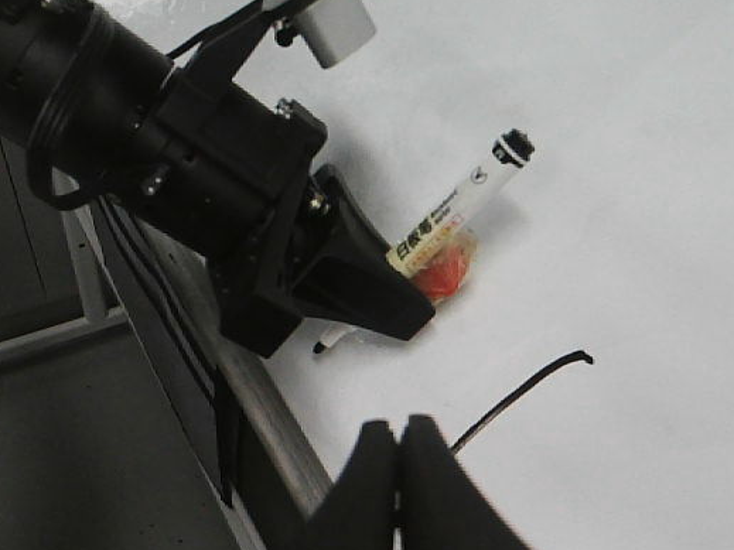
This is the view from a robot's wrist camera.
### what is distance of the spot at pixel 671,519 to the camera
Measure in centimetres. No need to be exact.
24 cm

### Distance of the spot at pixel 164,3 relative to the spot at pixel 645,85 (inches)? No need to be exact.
13 in

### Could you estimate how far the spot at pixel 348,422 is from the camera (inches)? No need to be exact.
13 in

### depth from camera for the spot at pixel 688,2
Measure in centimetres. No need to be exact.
29 cm

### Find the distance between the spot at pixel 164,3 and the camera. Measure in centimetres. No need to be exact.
47 cm

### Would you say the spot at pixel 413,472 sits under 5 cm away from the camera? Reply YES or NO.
NO

